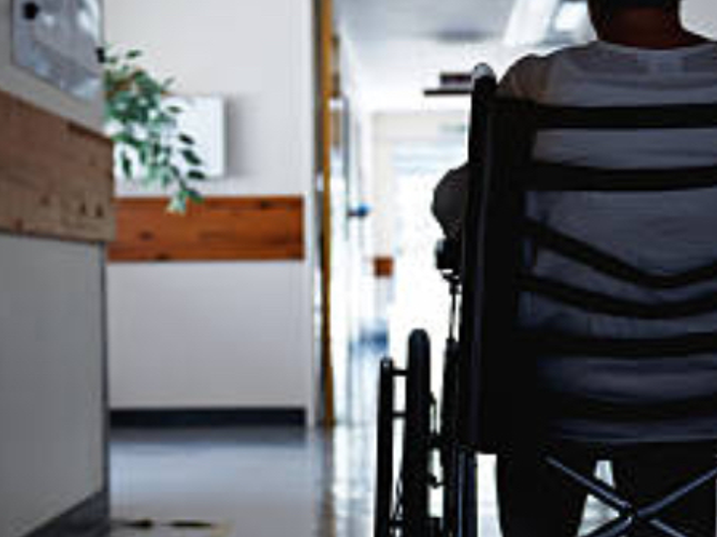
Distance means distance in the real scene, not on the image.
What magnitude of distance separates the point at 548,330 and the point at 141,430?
5.98 meters

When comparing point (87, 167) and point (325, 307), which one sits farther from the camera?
point (325, 307)

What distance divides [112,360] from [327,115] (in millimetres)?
1507

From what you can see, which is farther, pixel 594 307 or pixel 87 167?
pixel 87 167

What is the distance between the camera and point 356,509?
4965mm

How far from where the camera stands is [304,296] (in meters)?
7.94

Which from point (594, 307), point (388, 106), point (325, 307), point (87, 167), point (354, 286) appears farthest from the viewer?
point (388, 106)

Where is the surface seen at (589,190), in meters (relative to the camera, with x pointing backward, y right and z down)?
(-2.07, 0.27, -0.09)

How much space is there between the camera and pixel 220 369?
8015 mm

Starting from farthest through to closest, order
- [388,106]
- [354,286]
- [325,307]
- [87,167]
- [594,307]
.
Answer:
[388,106] > [354,286] > [325,307] > [87,167] > [594,307]

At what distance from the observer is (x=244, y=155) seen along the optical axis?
26.3 feet

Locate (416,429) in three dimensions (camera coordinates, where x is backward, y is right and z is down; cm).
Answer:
(-216, 7, 20)

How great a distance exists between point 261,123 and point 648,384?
5.99 m

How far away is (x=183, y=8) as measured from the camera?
7.98 meters

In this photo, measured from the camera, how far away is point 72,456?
14.1 feet

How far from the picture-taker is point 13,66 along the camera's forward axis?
376 cm

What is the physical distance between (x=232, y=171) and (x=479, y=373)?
5991 mm

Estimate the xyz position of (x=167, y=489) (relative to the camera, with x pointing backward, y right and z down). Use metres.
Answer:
(-5.51, -0.60, 0.69)

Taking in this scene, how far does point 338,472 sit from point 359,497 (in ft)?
2.48

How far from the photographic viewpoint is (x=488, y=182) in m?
2.06

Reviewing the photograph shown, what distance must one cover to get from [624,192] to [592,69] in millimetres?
170

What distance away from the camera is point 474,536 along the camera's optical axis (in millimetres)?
2150

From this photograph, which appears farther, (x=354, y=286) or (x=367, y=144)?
(x=367, y=144)
